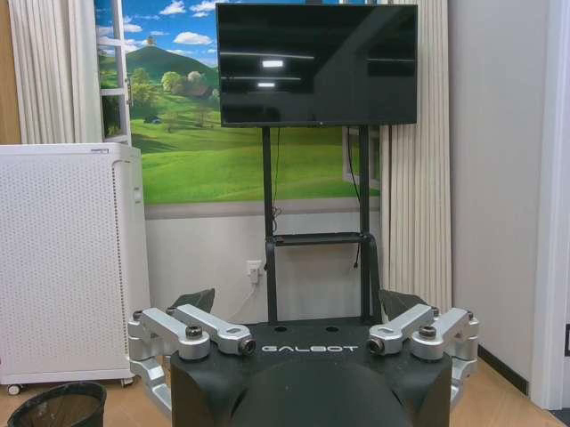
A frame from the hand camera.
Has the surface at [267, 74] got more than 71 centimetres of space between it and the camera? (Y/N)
Y.
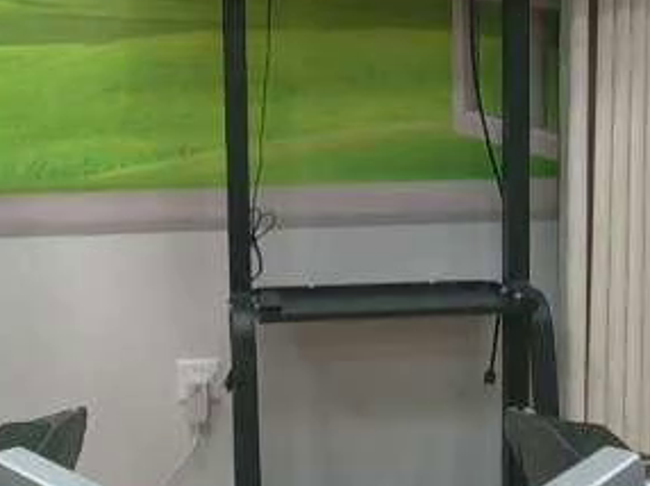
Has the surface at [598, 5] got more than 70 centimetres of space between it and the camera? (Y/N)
Y.
